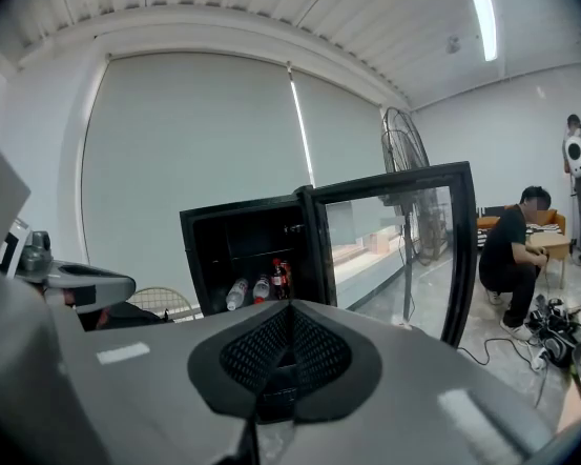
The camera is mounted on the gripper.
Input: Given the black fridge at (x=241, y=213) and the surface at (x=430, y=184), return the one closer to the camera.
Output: The surface at (x=430, y=184) is closest.
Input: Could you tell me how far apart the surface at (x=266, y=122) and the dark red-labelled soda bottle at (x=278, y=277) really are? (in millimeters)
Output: Best guess: 1168 mm.
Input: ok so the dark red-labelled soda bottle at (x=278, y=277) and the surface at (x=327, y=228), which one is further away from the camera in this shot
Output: The dark red-labelled soda bottle at (x=278, y=277), it's more distant.
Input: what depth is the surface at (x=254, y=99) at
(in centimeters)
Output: Around 103.1 cm.
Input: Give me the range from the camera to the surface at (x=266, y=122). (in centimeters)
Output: Approximately 109.3 cm.
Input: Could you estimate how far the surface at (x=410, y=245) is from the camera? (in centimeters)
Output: Looks like 31.2 cm.
